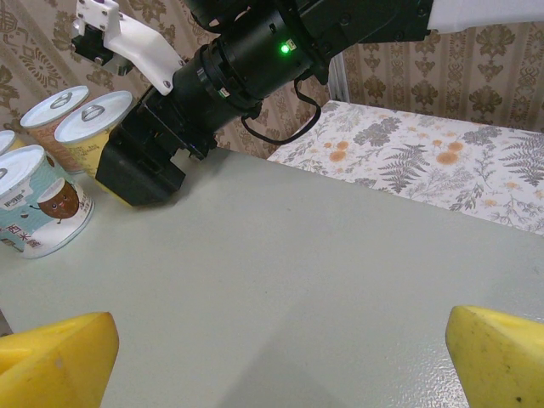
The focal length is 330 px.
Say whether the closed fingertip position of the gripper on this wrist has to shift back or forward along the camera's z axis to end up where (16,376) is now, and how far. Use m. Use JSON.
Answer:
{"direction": "back", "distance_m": 0.032}

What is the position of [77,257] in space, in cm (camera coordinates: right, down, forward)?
(-15.6, 4.2, 26.0)

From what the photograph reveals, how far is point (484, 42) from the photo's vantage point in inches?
26.47

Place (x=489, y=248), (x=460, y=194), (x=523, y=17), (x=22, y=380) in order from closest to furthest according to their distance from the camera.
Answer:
(x=22, y=380)
(x=489, y=248)
(x=523, y=17)
(x=460, y=194)

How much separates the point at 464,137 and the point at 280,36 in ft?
2.173

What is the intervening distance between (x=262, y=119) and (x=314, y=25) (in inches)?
26.12

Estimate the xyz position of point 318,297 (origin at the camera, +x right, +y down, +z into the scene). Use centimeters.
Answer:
(2.3, 5.0, 17.6)

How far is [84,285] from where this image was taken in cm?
23.6

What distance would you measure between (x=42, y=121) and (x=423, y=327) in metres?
0.365

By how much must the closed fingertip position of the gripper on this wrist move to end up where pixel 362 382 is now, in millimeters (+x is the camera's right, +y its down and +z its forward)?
(36, 43, 48)

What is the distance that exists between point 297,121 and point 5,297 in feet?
2.640

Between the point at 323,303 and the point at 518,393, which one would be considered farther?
the point at 323,303

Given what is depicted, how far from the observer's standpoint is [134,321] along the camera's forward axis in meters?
0.201

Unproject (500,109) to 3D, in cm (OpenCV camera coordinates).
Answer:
(51.0, -21.6, 74.2)

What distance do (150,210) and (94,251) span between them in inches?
2.07

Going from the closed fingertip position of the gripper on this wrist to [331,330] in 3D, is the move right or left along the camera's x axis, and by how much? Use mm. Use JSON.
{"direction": "right", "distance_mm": 26}

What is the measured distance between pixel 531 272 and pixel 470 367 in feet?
0.319

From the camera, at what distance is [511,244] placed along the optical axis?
0.537 feet

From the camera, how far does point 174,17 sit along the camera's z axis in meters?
0.607

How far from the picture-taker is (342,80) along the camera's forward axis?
976 millimetres

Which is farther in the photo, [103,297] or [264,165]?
[264,165]

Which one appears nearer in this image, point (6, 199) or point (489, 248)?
point (489, 248)

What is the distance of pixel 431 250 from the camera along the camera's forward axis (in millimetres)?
175

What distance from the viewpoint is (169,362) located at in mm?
176

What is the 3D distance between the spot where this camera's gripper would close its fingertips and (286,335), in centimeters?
8.0

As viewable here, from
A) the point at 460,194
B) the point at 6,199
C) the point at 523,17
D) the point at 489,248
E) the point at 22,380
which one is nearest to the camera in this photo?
the point at 22,380

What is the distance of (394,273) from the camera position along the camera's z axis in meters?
0.172
